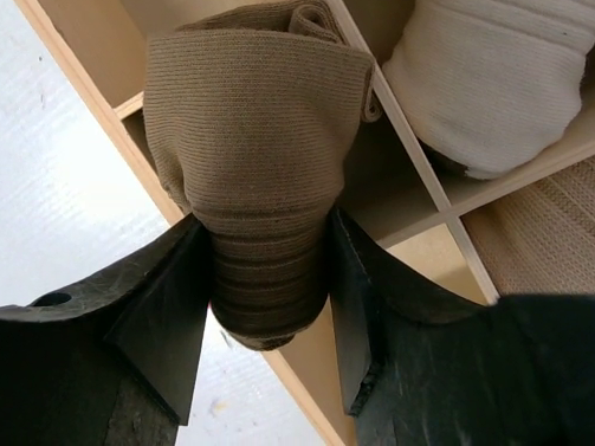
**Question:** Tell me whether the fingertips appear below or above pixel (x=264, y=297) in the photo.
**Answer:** above

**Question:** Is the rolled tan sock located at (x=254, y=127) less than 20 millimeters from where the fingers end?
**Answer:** no

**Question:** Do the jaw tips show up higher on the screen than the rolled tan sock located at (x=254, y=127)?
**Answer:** no

